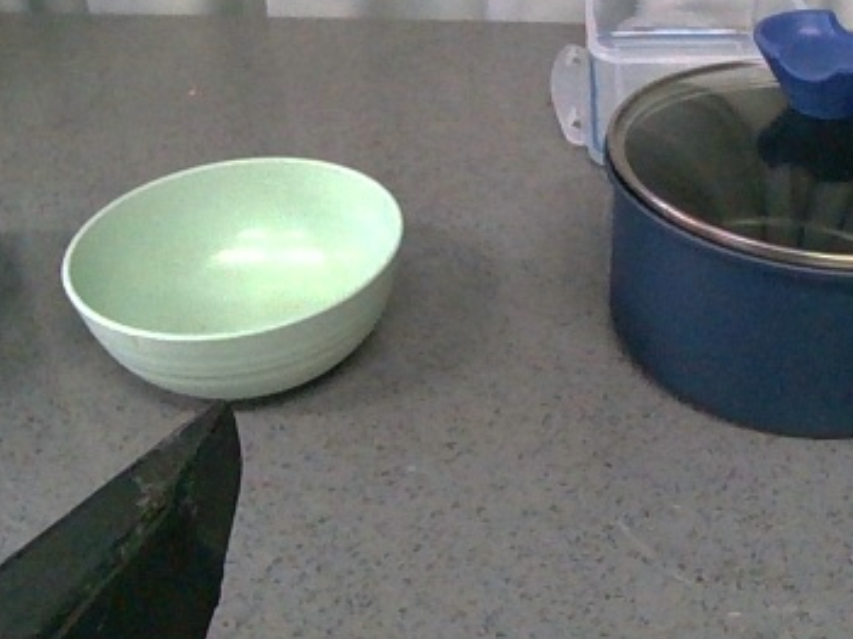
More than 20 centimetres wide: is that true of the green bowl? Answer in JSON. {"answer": false}
